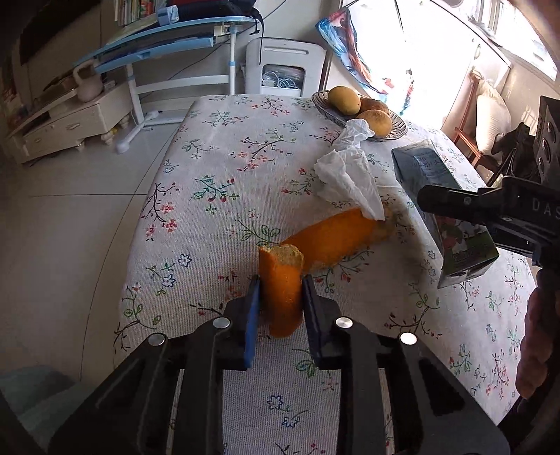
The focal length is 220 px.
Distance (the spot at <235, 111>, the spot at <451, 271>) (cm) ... 28.6
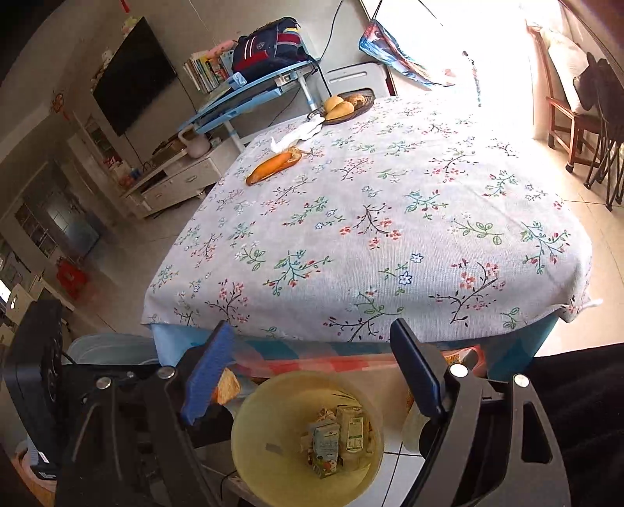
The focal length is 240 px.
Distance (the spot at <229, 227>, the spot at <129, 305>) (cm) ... 148.3
